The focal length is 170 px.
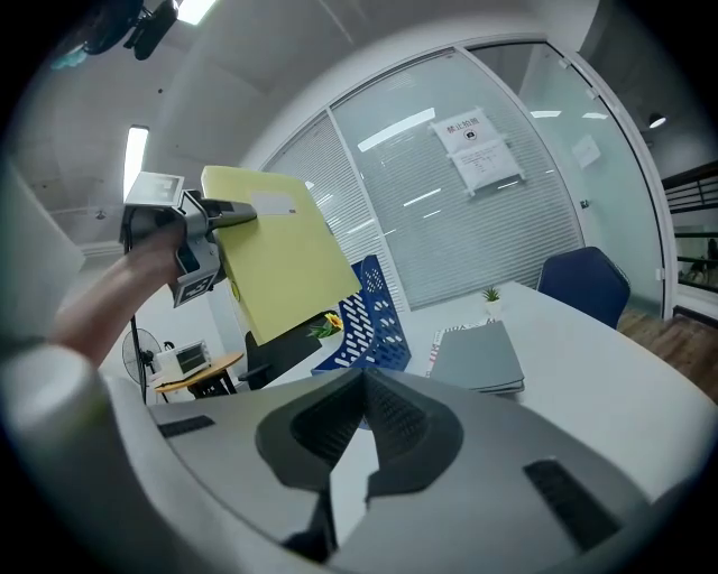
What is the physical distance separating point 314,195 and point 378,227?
1.852 feet

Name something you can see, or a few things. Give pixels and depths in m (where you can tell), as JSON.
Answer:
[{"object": "raised folder", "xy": [286, 251], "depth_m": 0.266}, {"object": "file holder", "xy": [369, 320]}]

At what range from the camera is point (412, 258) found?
2.954 feet

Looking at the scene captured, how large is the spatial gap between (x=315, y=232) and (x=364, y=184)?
794 mm

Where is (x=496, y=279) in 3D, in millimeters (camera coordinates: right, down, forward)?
(675, -29, 730)

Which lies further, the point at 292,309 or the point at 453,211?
the point at 453,211

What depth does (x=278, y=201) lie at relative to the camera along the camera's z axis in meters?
0.29

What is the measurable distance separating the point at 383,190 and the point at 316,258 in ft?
2.64

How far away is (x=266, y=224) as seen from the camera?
25.4 cm

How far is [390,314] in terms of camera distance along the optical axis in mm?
417

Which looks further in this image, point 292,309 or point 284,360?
point 284,360

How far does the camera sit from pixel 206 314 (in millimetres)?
2189

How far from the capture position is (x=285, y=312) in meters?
0.23

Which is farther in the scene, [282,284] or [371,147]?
[371,147]

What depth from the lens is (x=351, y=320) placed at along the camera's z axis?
16.38 inches

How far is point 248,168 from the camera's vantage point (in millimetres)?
1397

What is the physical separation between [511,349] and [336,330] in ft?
1.83

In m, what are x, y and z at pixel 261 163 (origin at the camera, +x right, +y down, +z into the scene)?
(-0.994, -1.206, 1.309)
